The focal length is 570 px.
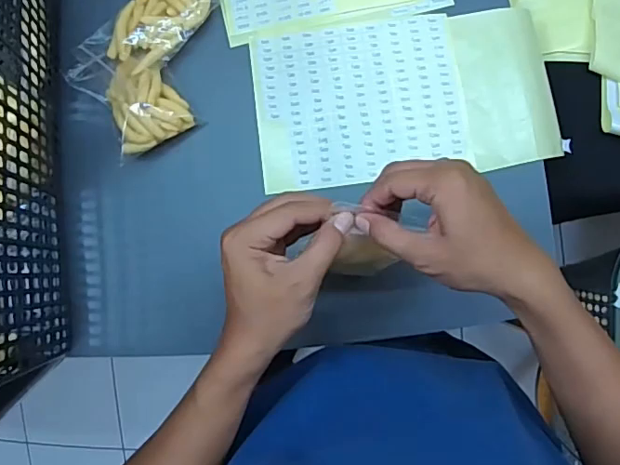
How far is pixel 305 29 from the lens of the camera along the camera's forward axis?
55.3cm

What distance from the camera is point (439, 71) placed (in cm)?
54.6

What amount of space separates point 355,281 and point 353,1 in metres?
0.28

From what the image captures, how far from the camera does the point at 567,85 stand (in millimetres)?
611

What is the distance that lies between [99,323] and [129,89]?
0.24 meters

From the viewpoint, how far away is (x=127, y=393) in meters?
1.41

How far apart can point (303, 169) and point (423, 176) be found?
19.7 centimetres

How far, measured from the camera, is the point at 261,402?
1.484 ft

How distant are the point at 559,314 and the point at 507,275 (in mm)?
47

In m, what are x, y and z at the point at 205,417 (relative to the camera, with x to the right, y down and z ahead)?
(-0.072, 0.135, 0.395)

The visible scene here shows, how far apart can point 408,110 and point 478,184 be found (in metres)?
0.20

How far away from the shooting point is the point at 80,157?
55.5 cm

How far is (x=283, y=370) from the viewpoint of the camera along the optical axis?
485mm

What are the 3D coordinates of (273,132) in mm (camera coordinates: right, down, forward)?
(-36, -98, 553)

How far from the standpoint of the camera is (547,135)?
55.2cm

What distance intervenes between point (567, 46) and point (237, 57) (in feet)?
1.28

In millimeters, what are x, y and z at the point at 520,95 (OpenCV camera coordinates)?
(217, -133, 544)

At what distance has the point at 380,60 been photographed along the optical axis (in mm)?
549
